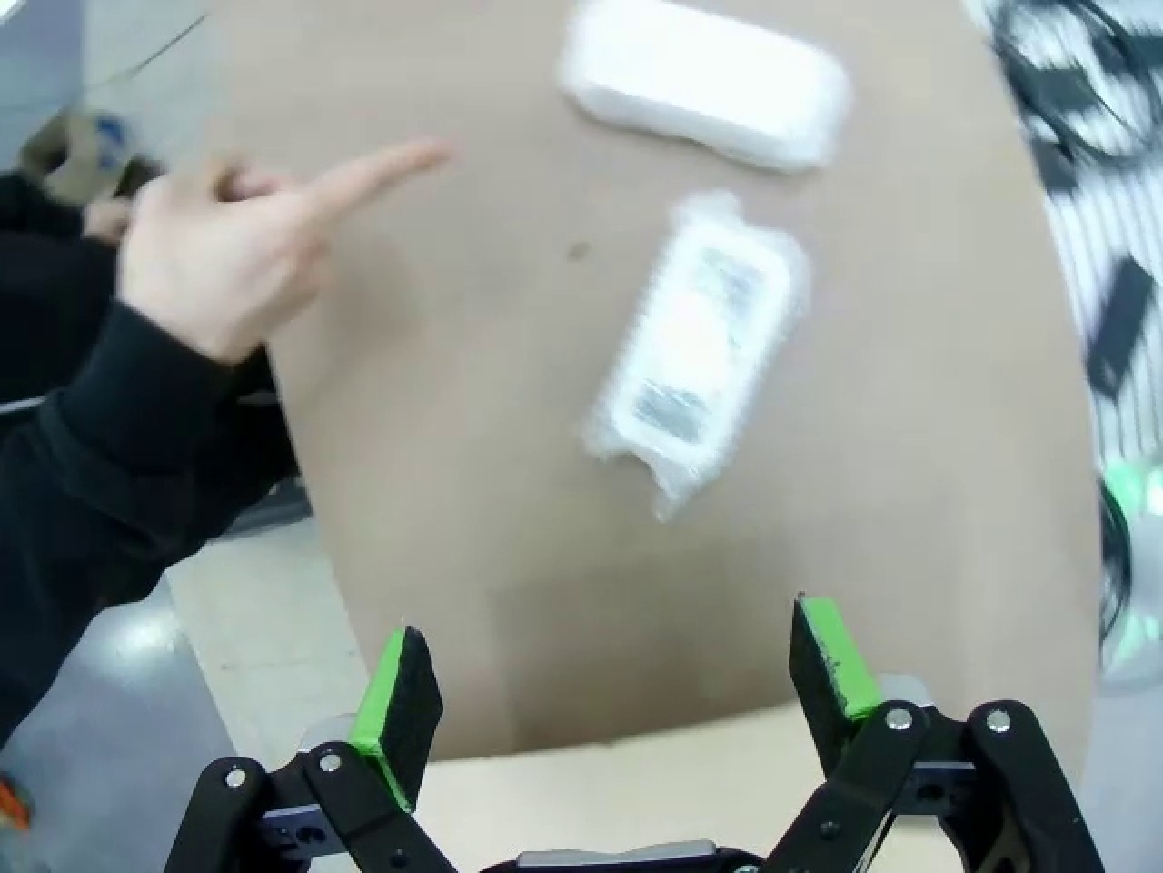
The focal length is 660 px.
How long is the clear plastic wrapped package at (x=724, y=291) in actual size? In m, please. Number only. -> 0.15
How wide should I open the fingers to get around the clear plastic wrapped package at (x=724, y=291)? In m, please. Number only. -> 0.08
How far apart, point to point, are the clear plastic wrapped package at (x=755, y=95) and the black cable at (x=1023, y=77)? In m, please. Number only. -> 0.40
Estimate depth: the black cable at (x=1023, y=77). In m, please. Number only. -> 0.48
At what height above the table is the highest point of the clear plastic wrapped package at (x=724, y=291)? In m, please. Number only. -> 0.05
